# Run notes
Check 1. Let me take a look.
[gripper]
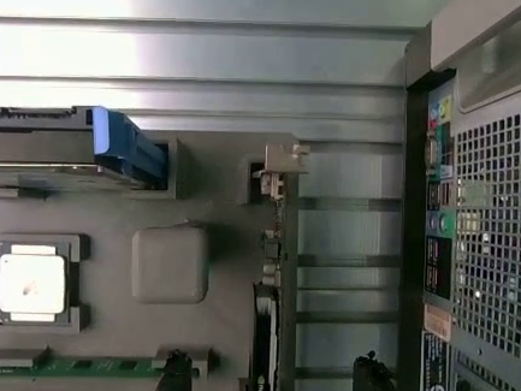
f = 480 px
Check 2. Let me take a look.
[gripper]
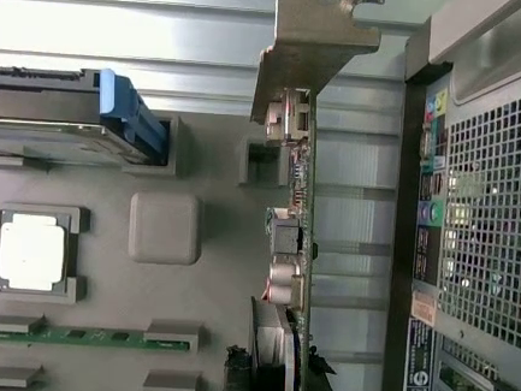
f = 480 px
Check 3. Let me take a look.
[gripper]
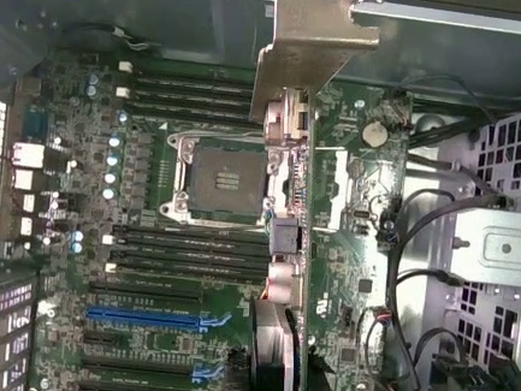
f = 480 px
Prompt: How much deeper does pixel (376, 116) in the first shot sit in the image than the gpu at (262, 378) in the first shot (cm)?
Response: 9.1 centimetres

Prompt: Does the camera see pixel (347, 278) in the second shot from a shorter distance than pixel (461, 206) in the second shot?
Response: no

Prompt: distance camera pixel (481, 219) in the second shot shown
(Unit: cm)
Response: 24.3 centimetres

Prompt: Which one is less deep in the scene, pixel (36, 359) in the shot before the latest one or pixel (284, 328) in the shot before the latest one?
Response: pixel (284, 328) in the shot before the latest one

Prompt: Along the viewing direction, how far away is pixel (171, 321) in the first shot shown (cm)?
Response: 31.9 centimetres

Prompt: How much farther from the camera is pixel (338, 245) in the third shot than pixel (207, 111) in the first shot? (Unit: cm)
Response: 5.4 centimetres

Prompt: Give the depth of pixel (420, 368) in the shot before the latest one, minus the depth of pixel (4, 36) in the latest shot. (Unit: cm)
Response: 4.3 centimetres

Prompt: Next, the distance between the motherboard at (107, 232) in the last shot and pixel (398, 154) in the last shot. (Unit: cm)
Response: 24.4 centimetres

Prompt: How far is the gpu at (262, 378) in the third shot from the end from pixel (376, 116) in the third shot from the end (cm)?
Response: 19.5 centimetres

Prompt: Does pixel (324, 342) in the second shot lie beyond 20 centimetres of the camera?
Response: yes

